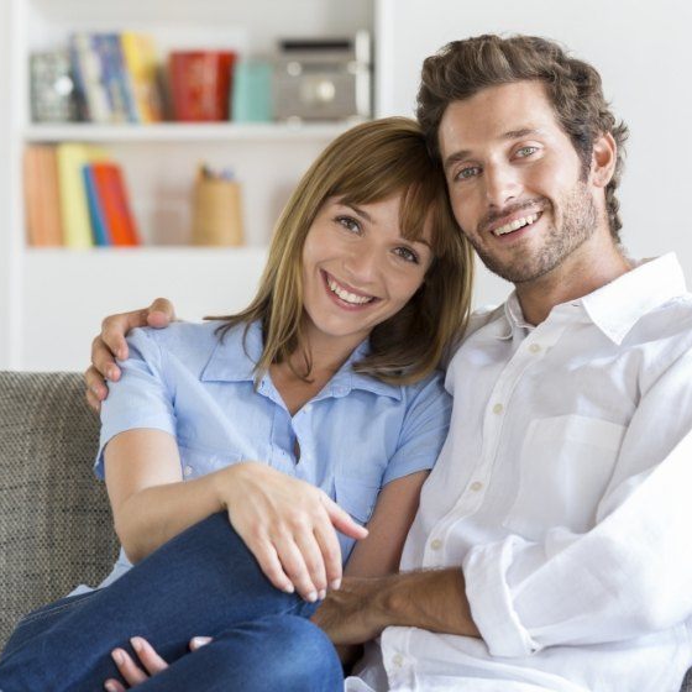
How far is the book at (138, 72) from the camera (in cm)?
345.3
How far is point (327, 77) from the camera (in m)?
3.322
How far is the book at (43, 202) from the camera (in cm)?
339.6
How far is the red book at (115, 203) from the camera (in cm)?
344.5
